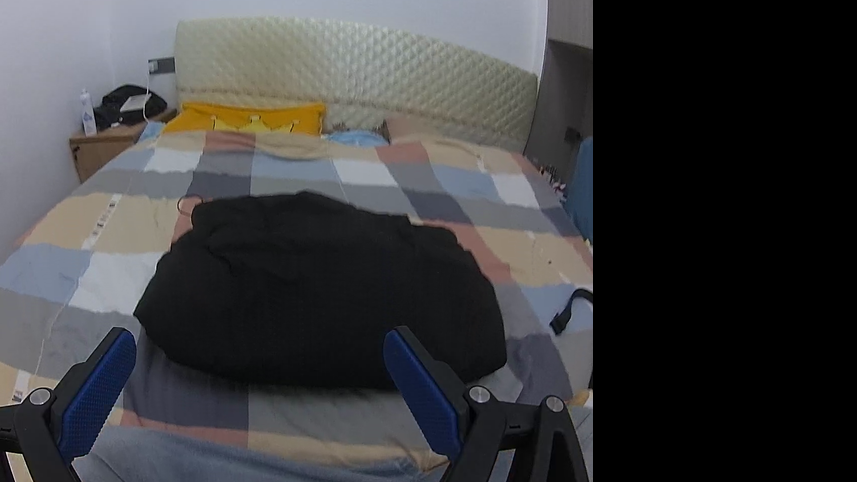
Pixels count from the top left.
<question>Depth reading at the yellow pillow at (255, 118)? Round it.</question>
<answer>43 in</answer>
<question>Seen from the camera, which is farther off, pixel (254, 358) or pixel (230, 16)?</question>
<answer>pixel (230, 16)</answer>
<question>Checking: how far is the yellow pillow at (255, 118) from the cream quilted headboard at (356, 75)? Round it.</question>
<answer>18 in</answer>
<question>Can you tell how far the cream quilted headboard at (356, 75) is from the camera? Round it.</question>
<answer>45 in</answer>
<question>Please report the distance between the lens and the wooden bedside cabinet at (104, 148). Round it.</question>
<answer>44 in</answer>
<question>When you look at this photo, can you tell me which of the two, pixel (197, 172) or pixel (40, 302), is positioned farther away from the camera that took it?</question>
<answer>pixel (197, 172)</answer>
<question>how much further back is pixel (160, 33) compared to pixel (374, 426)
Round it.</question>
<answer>32 in</answer>
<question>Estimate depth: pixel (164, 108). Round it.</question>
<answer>53 in</answer>
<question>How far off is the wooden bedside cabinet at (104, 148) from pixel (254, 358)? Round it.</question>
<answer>48 in</answer>
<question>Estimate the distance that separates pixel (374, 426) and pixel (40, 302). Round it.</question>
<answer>23 in</answer>
